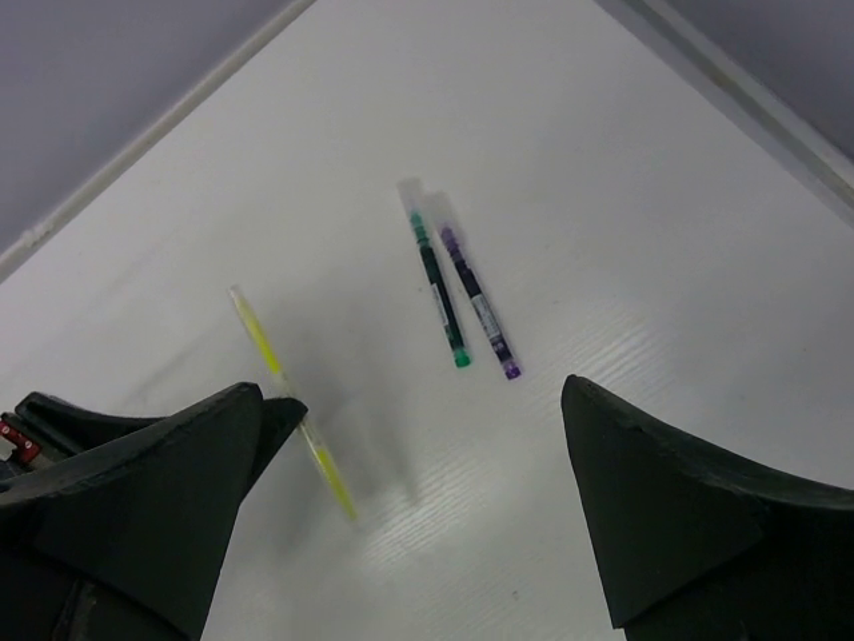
<question>Does nudging the green pen at (407, 187) on its left side, as the camera sees it, move it closer or farther, relative to the yellow pen at (250, 321)?</question>
<answer>Farther</answer>
<question>Which appears later when sweeping across the photo from right to left, the green pen at (407, 187) or the yellow pen at (250, 321)?</question>
<answer>The yellow pen</answer>
